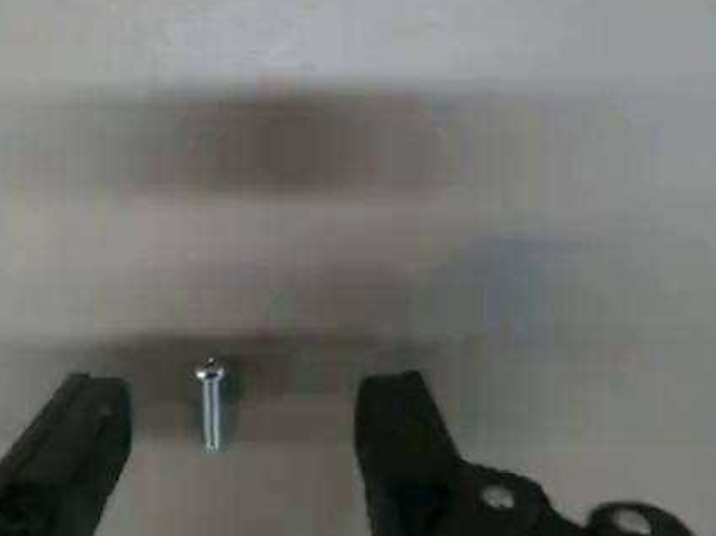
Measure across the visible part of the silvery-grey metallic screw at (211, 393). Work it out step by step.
True size ≈ 2.9 cm
Opposite edges: (211, 358), (211, 450)
Size in pixels = 450 - 358 = 92 px
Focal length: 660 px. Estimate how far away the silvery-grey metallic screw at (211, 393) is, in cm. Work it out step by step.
Depth = focal length × true size / size in pixels = 660 × 2.9 / 92 = 20.8 cm
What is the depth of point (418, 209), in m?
0.186
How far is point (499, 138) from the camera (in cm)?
18.2
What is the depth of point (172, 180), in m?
0.186
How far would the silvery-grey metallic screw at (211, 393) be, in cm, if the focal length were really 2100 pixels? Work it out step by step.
Depth = focal length × true size / size in pixels = 2100 × 2.9 / 92 = 66.2 cm
